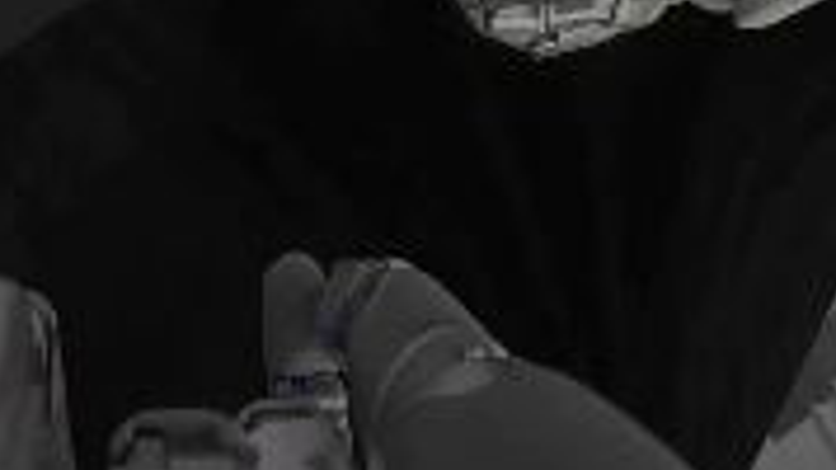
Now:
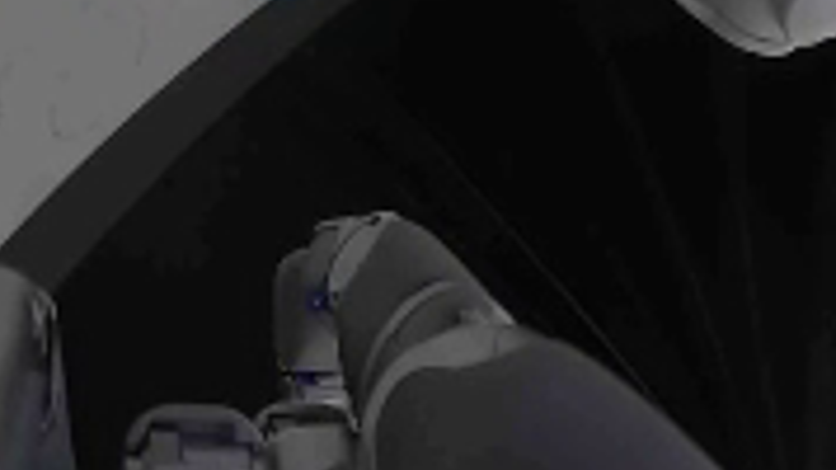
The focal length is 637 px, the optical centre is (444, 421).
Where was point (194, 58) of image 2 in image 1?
out of view
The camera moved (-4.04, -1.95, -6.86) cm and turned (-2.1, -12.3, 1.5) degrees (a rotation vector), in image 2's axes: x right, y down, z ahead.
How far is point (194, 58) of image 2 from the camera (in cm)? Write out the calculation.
Match in image 1: out of view, so can't triangulate
Depth by eye ~ 35.3 cm
